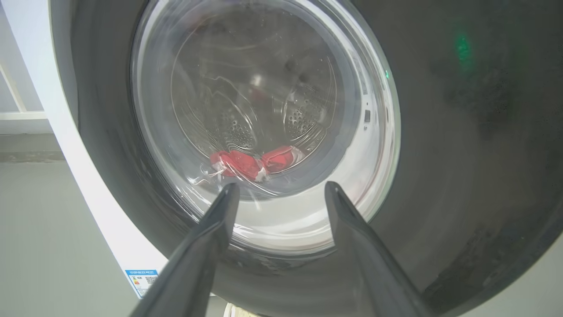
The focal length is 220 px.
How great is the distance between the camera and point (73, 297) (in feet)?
1.61

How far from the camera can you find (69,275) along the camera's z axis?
0.54 meters

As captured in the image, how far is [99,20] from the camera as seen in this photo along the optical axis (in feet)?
0.69

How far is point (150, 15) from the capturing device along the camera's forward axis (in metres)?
0.24

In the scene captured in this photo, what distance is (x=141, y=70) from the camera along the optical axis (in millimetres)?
268

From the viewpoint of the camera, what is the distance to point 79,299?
1.607 ft

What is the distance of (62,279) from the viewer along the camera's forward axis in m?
0.53

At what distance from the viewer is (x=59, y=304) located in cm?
47.5

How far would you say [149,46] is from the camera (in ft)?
0.85
